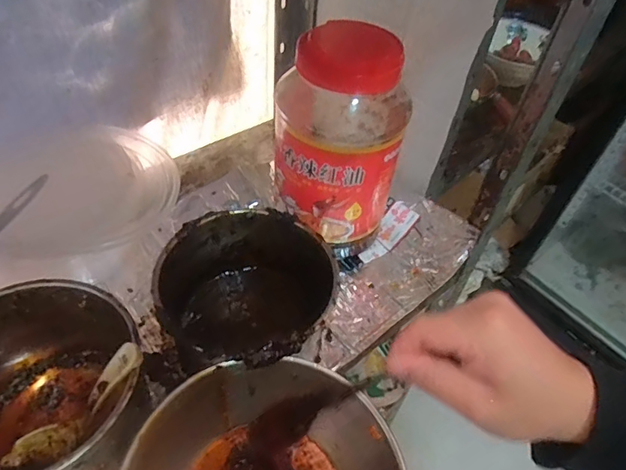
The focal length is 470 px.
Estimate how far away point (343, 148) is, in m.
0.440
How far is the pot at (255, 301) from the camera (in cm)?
43.5
